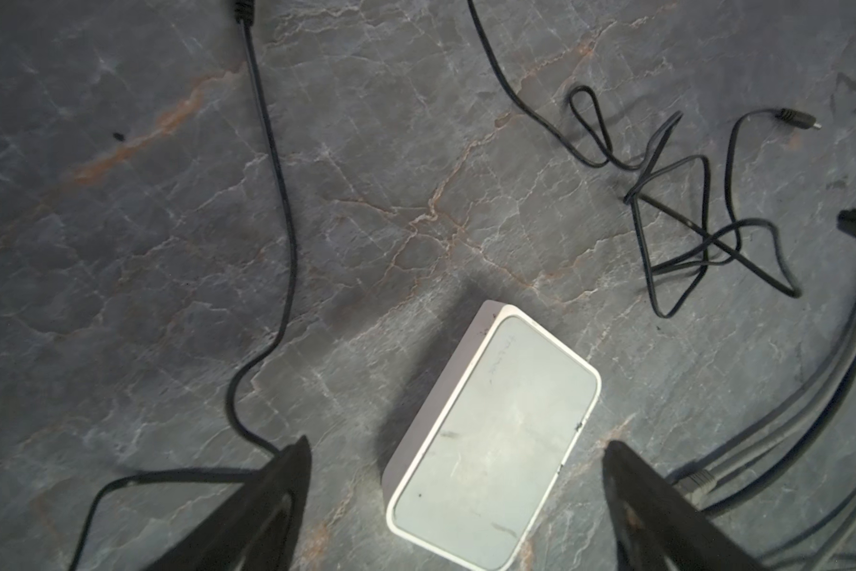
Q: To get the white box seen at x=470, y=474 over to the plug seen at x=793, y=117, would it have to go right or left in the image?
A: right
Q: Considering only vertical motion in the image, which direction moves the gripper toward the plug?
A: up
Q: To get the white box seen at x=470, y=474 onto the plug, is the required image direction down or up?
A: up
